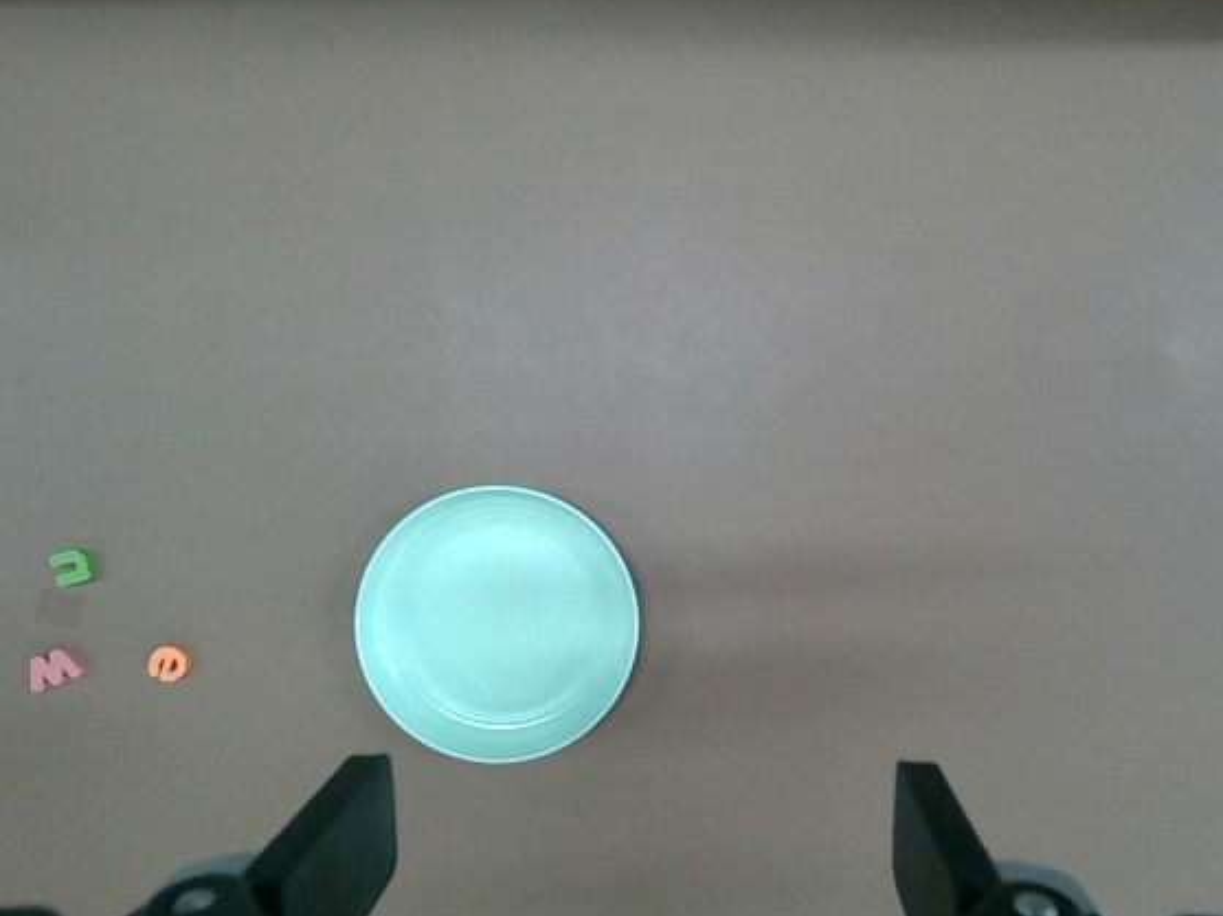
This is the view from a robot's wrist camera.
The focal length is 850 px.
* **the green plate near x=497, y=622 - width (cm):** 19.9
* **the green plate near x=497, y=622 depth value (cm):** 61.8
